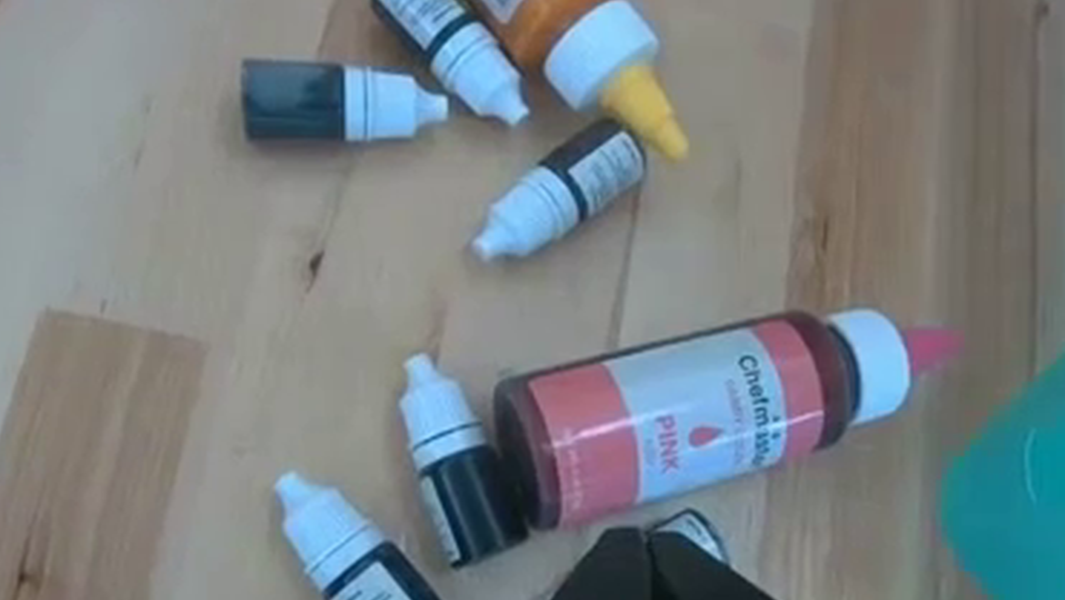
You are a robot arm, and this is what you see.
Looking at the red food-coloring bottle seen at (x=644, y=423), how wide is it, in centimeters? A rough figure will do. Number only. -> 3
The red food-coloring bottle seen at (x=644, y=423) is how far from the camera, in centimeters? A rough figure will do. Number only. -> 20
